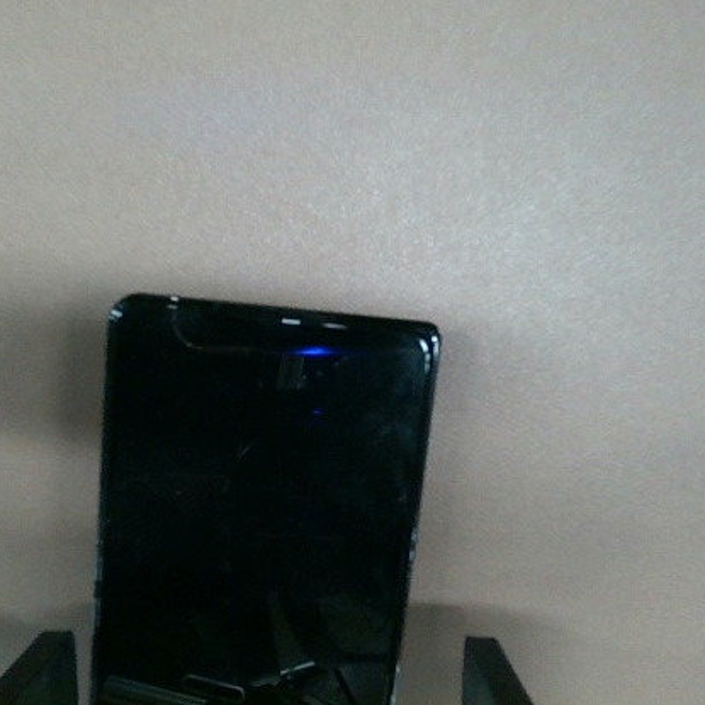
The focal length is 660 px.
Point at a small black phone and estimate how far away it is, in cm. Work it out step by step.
Position in the image: (267, 428)
Edge pixels: (99, 554), (409, 569)
Size in pixels = sqrt((409 - 99)^2 + (569 - 554)^2) = 310 px
True size ≈ 6.6 cm
Distance = focal length * true size / size in pixels = 660 * 6.6 / 310 = 14.1 cm
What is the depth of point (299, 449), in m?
0.133
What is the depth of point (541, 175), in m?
0.145
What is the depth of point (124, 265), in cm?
14.8
